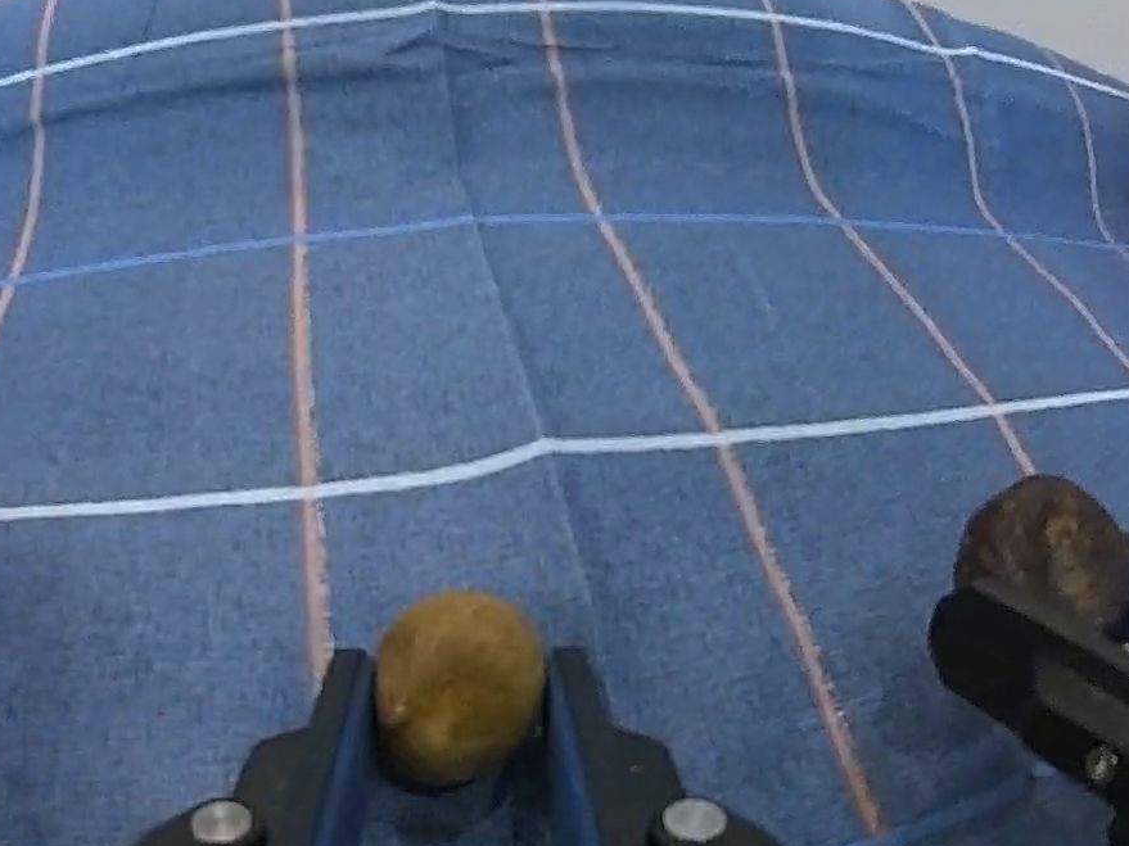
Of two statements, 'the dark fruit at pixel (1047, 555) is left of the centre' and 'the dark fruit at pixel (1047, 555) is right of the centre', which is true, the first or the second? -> the second
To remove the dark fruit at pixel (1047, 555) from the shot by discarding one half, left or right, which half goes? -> right
